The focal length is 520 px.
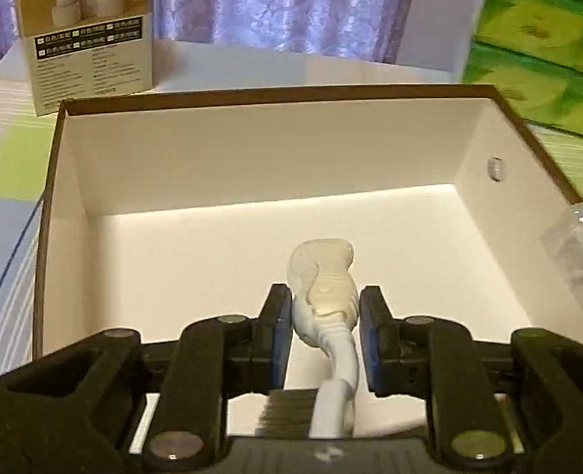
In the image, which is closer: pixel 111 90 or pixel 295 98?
pixel 295 98

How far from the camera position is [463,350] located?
0.294 ft

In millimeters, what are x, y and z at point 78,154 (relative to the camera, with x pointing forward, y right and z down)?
(352, -156, -56)

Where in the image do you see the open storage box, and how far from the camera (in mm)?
(513, 173), 387 mm

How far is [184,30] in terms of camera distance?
1.42 metres

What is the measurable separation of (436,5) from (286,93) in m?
1.04

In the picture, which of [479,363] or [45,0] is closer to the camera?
[479,363]

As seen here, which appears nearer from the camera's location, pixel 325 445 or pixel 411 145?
pixel 325 445

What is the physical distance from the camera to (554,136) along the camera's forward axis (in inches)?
22.28

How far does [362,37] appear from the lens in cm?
142.2

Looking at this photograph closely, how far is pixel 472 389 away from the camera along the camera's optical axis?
2.99 inches

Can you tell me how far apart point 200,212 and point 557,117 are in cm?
43.8

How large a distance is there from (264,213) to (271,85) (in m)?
0.20

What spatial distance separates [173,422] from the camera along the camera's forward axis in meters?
0.07

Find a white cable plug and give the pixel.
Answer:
[324,284]

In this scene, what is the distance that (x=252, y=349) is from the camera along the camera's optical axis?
0.348 ft

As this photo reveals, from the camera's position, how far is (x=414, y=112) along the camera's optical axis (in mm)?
397

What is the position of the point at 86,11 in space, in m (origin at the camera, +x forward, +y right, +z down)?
(0.419, -0.194, -0.201)

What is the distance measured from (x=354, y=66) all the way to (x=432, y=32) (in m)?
0.79
